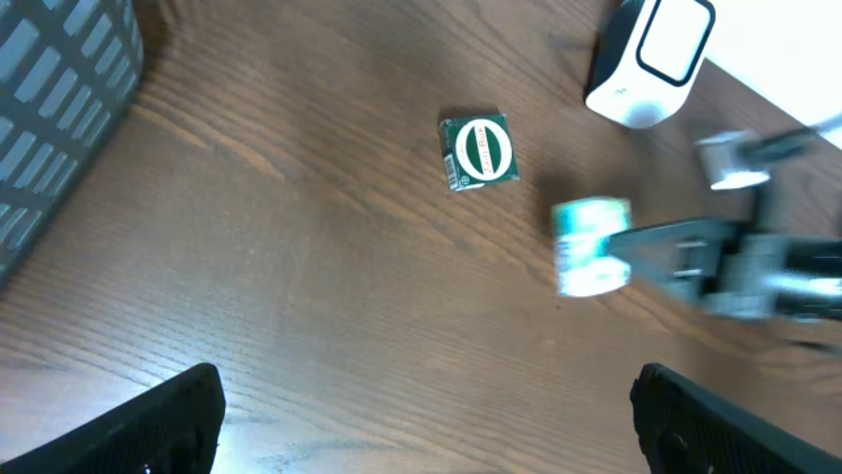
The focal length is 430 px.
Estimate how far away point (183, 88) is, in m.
0.34
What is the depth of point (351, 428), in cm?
35.8
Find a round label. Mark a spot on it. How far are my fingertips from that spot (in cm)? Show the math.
Where the fingertips would meet: pixel (420, 389), depth ≈ 9.5 cm
Round label: pixel (483, 144), depth ≈ 39.3 cm
Forward = object depth − fingertip depth = 39.3 − 9.5 = 29.8 cm
Right of the fingertips ≈ 5.5 cm
Down from the fingertips ≈ -12.0 cm
Straight-line distance = √(forward² + right² + down²) = √(29.8² + 5.5² + (-12.0)²) = 32.6 cm
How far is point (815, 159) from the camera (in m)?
0.60
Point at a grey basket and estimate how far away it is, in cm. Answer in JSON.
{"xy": [71, 44], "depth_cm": 19.9}
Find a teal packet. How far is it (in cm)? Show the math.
Pixel: (592, 217)
Edge pixels: (590, 199), (596, 294)
Size in the image = √((596 − 590)² + (294 − 199)²) = 95 px
True size ≈ 7.6 cm
Depth = focal length × true size / size in the image = 430 × 7.6 / 95 = 34.4 cm
